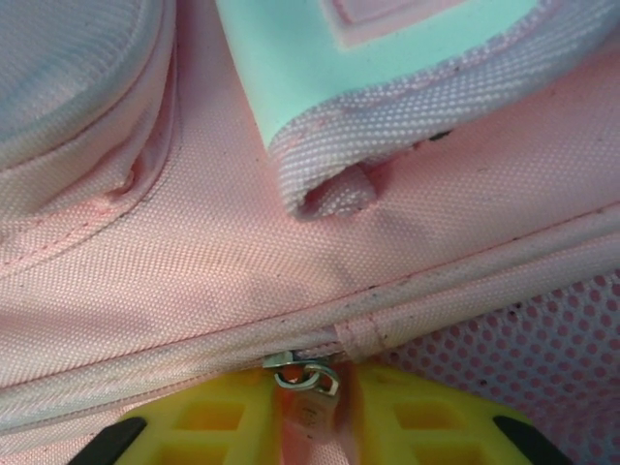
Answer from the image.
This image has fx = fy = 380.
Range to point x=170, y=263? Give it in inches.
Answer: ~3 in
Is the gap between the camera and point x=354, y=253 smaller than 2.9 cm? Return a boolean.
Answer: False
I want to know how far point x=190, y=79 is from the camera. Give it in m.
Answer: ~0.09 m
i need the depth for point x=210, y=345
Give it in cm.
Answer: ~7 cm
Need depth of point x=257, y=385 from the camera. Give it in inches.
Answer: ~3 in
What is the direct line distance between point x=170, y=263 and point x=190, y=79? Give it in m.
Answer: ~0.05 m
